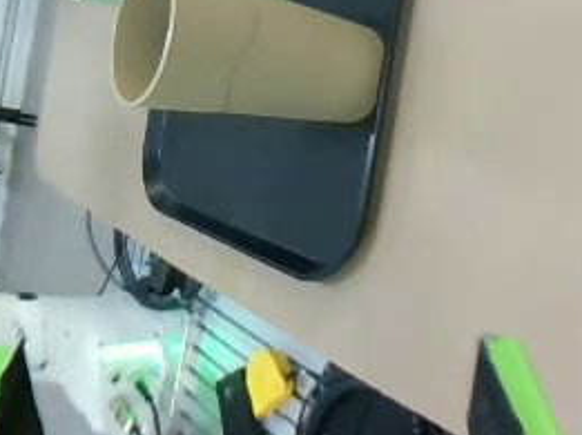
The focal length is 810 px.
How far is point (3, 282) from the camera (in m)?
4.278
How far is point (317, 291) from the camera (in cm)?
54.3
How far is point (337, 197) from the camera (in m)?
0.538
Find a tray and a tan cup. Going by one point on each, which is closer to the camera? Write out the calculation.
Tray: pixel (282, 190), depth ≈ 59.4 cm
Tan cup: pixel (206, 45), depth ≈ 42.7 cm
Depths: 42.7 < 59.4
Answer: tan cup
